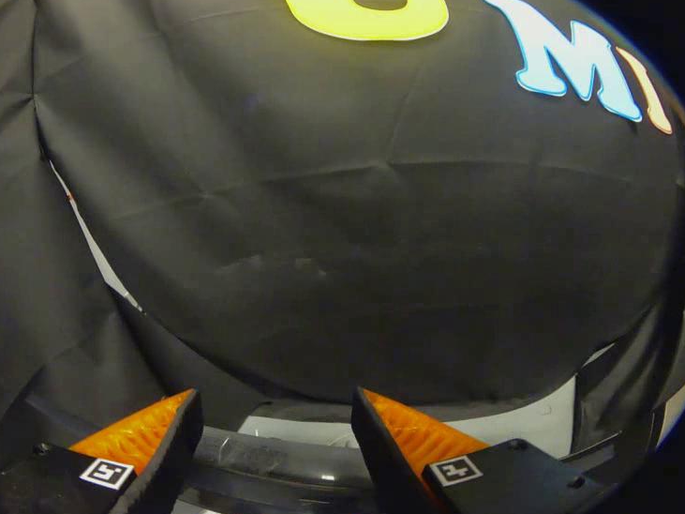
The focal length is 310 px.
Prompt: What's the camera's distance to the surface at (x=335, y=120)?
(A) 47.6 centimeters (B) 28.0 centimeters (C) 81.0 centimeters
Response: A

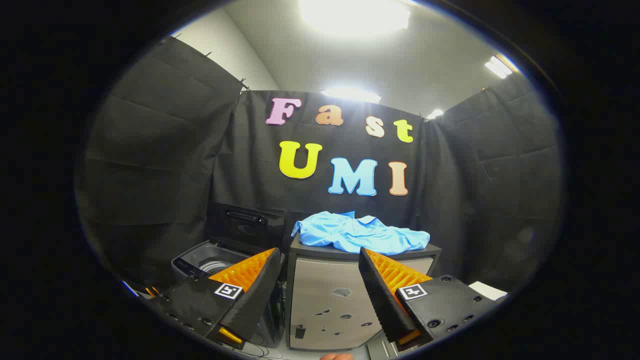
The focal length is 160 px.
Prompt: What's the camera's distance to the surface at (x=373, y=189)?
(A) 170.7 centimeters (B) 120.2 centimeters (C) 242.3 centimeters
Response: B

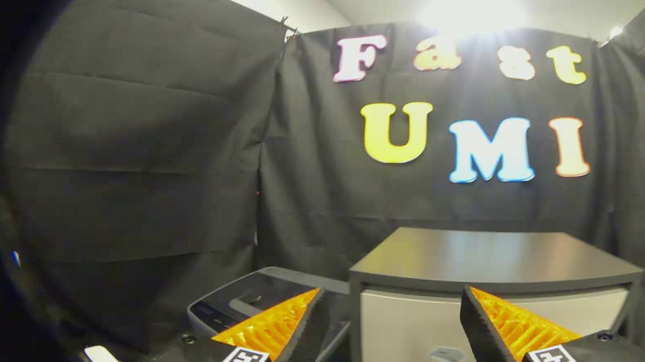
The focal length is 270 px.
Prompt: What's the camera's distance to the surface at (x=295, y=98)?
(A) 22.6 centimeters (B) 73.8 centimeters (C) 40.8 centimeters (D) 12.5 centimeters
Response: B

